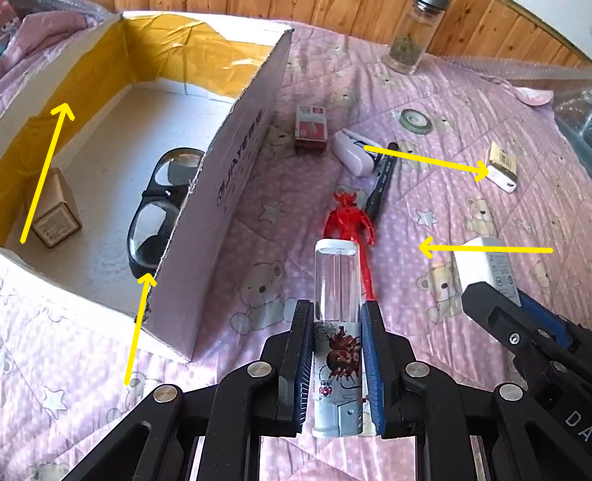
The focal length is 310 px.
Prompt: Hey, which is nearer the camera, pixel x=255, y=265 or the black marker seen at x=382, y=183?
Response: Pixel x=255, y=265.

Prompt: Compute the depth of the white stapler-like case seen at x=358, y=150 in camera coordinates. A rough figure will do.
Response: Around 326mm.

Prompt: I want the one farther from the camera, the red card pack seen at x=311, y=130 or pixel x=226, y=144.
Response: The red card pack seen at x=311, y=130.

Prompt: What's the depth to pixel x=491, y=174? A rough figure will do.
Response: Around 375mm.

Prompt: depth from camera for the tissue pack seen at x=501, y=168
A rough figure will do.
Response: Around 366mm.

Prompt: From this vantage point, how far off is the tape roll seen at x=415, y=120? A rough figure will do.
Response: Around 417mm.

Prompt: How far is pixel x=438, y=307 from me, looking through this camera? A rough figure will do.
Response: Around 270mm.

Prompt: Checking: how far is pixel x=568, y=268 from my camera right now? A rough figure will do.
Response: Around 326mm.

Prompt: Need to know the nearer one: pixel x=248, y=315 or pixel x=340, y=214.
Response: Pixel x=248, y=315.

